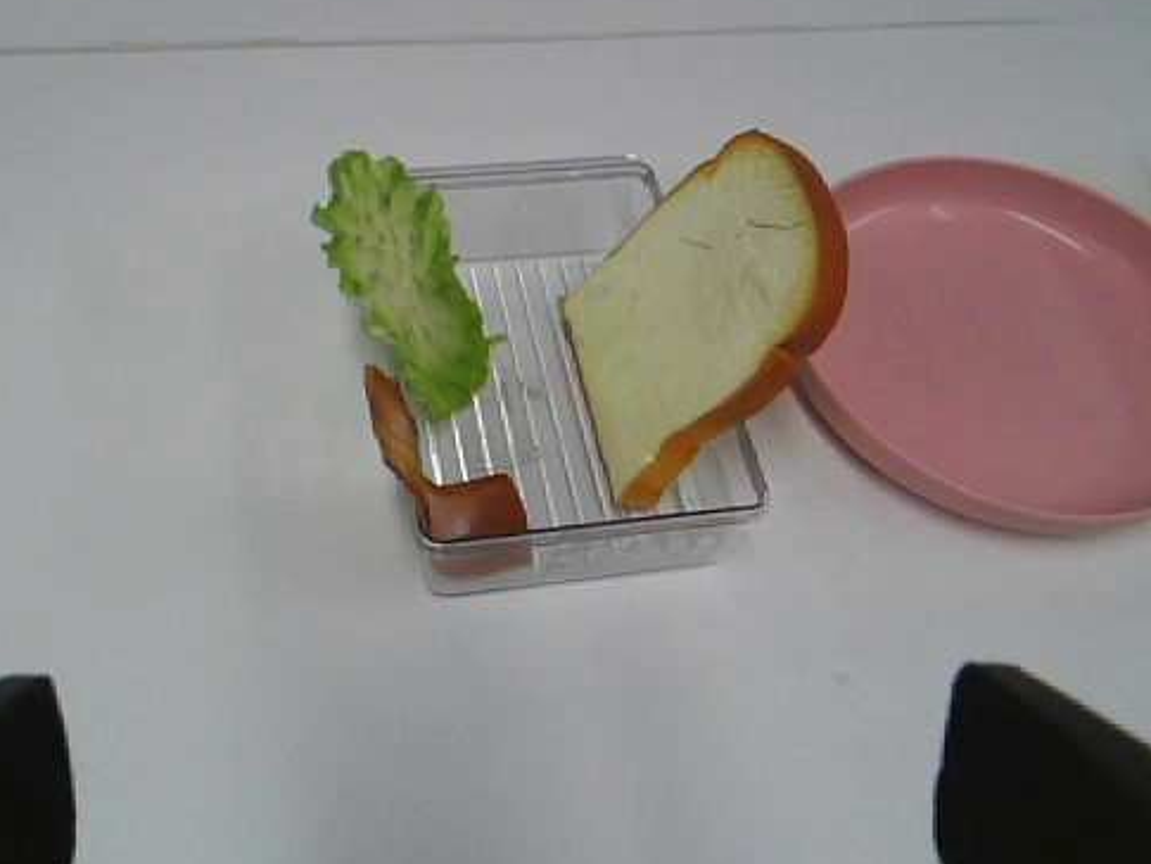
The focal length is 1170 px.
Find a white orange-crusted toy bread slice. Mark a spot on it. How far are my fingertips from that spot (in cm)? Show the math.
Where the fingertips would meet: pixel (501, 751), depth ≈ 12.1 cm
White orange-crusted toy bread slice: pixel (698, 331), depth ≈ 45.2 cm
Ahead = object depth - fingertip depth = 45.2 - 12.1 = 33.1 cm
Right of the fingertips ≈ 7.6 cm
Down from the fingertips ≈ -7.5 cm
Straight-line distance = sqrt(ahead^2 + right^2 + down^2) = sqrt(33.1^2 + 7.6^2 + (-7.5)^2) = 34.8 cm
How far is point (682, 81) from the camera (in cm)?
64.7
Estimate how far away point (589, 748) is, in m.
0.423
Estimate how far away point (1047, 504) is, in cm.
49.1
